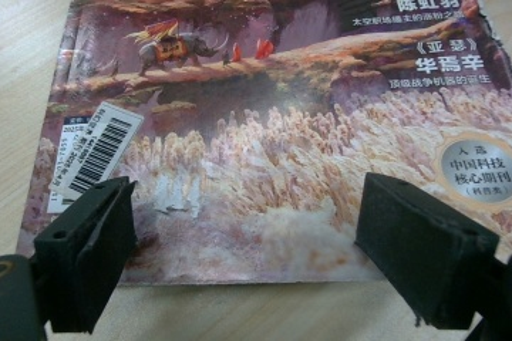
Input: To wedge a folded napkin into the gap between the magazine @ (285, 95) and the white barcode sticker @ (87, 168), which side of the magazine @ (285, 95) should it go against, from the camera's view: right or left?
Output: left
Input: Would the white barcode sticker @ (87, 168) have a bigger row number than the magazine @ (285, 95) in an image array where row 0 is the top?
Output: yes
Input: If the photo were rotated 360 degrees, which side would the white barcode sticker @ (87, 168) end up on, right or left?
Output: left
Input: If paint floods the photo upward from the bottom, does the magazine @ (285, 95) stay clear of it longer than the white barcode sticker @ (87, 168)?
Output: yes
